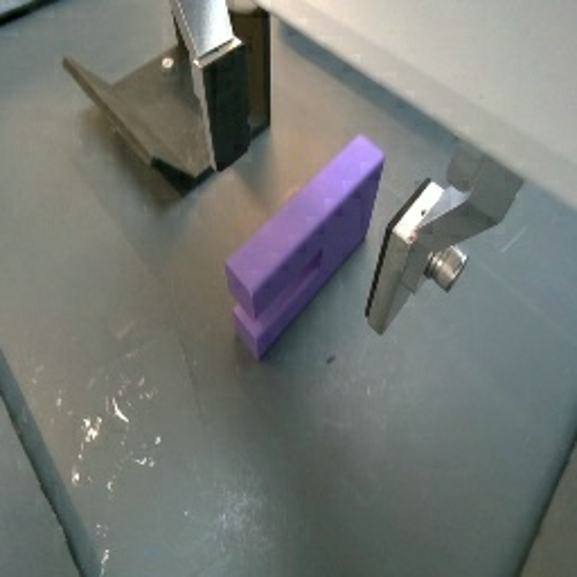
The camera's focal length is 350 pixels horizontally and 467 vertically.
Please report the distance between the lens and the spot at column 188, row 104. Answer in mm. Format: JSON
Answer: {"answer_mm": 287}
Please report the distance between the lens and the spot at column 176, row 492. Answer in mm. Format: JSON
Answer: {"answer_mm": 171}
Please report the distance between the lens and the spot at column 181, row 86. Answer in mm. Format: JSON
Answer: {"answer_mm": 297}
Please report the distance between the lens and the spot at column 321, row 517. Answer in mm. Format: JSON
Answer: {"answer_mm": 166}
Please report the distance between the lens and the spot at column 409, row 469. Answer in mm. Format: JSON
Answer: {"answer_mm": 176}
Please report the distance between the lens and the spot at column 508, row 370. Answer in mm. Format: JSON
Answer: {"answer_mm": 198}
